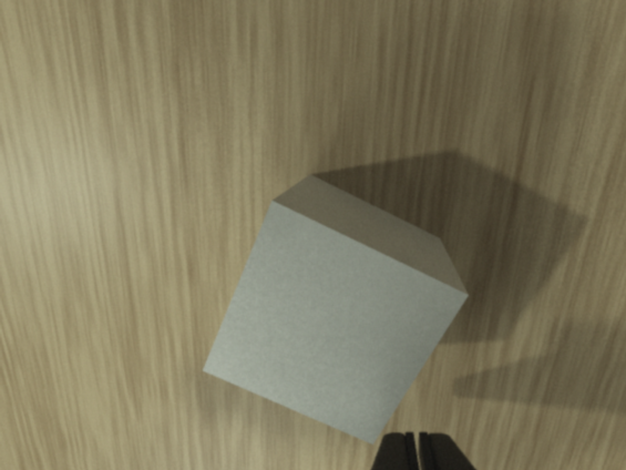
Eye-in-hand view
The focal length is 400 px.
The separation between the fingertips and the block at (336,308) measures 1.7 inches.
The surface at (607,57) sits 3.3 inches from the gripper's fingertips.
